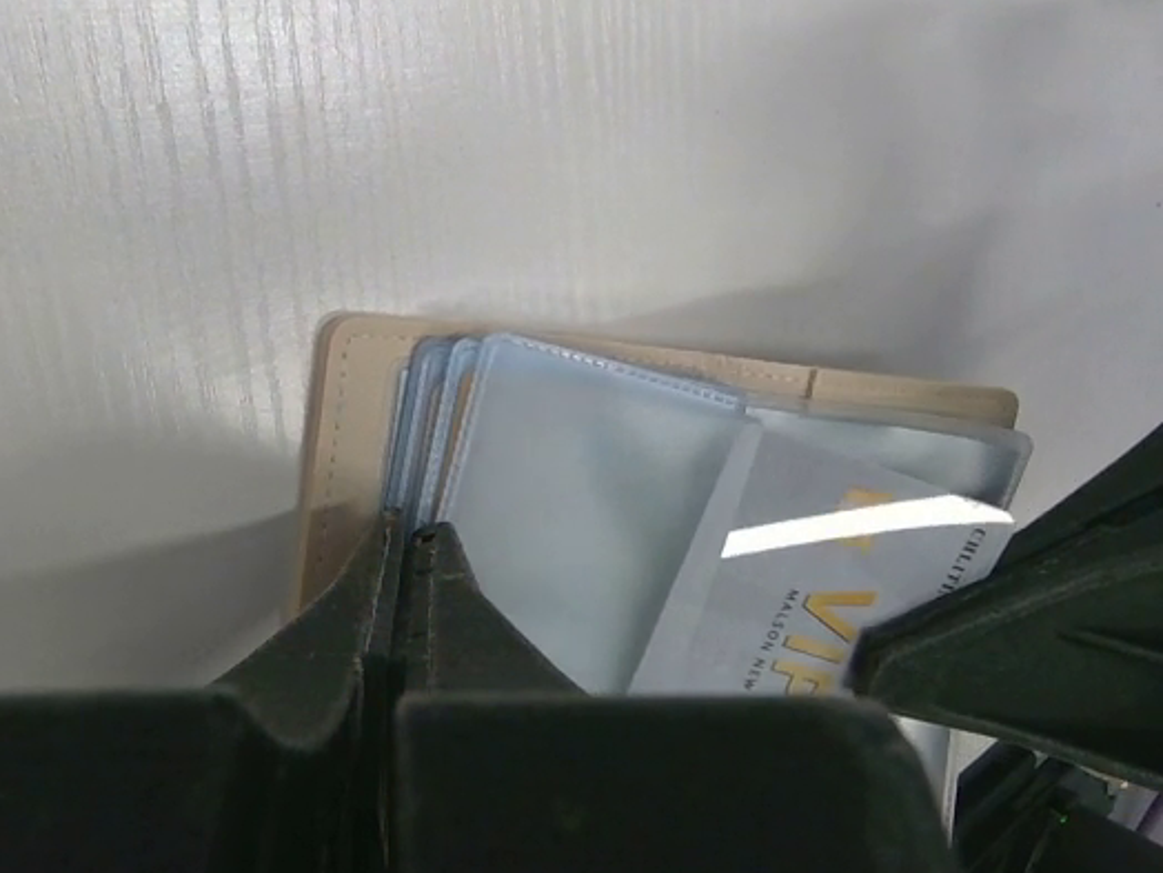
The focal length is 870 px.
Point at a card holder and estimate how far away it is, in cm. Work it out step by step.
Location: (589, 465)
Edge pixels: (458, 448), (684, 552)
Size in the image = sqrt((684 - 458)^2 + (552 - 448)^2) = 249 px
Actual size ≈ 4.7 cm
Distance = focal length * actual size / size in the image = 870 * 4.7 / 249 = 16.4 cm
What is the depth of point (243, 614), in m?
0.146
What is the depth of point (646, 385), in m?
0.155
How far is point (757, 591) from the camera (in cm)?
16.1
